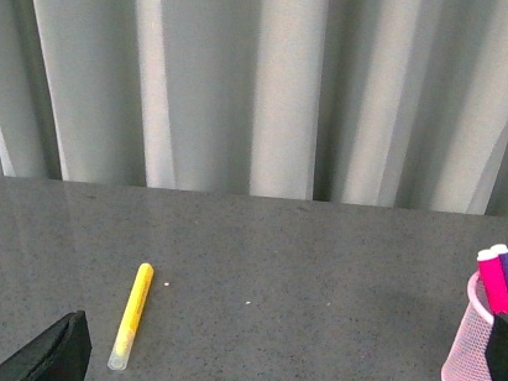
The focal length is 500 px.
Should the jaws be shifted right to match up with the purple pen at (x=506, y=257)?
yes

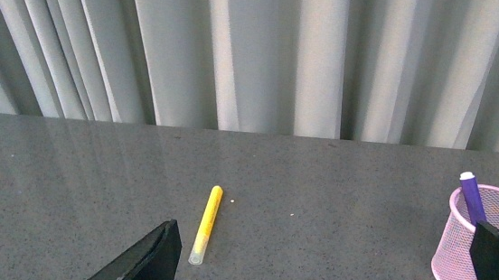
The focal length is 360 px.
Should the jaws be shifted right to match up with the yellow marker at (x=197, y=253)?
no

